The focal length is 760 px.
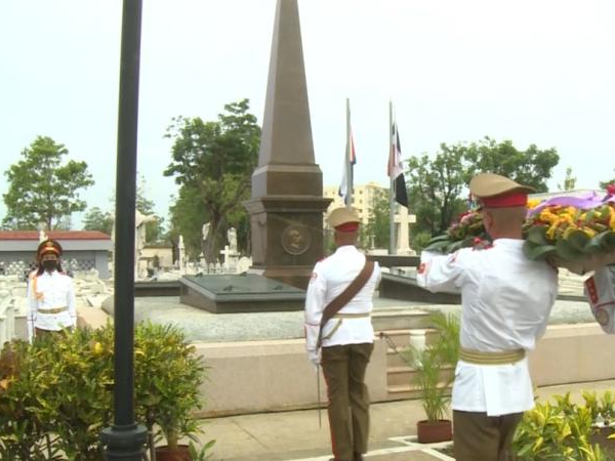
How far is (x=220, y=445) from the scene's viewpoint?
247 inches

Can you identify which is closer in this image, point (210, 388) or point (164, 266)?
point (210, 388)

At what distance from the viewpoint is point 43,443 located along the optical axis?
4.96 meters

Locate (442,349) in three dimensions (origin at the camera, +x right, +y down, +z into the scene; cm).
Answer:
(116, 103, 651)

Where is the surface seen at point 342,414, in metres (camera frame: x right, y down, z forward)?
(0.26, 1.33, 5.52)

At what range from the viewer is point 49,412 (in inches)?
182

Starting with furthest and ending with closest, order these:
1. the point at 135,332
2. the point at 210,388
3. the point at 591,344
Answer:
the point at 591,344
the point at 210,388
the point at 135,332

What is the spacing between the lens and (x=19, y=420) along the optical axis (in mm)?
4625

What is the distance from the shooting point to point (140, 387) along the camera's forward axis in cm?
497

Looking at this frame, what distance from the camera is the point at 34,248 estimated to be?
164ft

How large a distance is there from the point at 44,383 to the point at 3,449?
1.51 ft

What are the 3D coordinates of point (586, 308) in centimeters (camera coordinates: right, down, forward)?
(353, 99, 952)

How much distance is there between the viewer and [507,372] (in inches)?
142

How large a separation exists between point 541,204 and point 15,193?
5361cm

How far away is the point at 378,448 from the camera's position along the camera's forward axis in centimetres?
626

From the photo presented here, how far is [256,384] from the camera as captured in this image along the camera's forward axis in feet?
23.9

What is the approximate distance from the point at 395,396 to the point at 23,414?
170 inches

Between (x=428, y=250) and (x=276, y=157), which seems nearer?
(x=428, y=250)

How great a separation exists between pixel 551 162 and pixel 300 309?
52882mm

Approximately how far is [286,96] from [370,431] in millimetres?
6160

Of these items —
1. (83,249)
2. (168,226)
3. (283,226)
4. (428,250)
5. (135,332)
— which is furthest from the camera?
(168,226)

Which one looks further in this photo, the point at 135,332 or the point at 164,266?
the point at 164,266

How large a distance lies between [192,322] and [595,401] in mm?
3909
